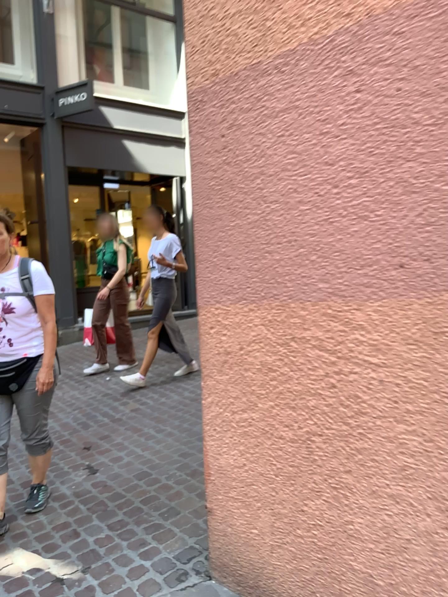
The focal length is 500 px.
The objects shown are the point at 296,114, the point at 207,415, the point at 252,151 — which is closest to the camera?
the point at 296,114

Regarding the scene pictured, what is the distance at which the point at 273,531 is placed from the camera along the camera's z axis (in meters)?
1.71

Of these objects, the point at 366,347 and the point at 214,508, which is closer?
the point at 366,347

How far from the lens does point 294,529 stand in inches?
64.7

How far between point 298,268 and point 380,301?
283mm

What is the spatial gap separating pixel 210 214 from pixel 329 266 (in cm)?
51

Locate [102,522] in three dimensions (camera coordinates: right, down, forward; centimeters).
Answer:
(-58, 108, 239)

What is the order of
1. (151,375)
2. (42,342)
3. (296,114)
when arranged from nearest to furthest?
(296,114), (42,342), (151,375)

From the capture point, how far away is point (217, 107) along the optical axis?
1699mm

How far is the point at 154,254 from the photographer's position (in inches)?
188

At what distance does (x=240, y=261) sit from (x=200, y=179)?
1.11 ft

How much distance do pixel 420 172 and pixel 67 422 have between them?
333 cm

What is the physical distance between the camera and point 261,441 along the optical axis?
1.71 meters

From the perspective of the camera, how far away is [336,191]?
4.69 ft

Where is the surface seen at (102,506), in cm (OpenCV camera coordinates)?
(-62, 106, 254)

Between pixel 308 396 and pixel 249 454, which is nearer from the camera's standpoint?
pixel 308 396

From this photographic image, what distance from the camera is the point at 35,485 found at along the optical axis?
106 inches

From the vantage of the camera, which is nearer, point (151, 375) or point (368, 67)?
point (368, 67)

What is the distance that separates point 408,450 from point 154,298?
3719mm

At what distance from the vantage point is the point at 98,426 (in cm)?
368

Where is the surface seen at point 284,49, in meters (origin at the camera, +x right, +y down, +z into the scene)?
(0.18, -0.74, 1.50)

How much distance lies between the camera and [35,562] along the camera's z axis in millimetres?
2133

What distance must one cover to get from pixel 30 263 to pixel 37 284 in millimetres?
127
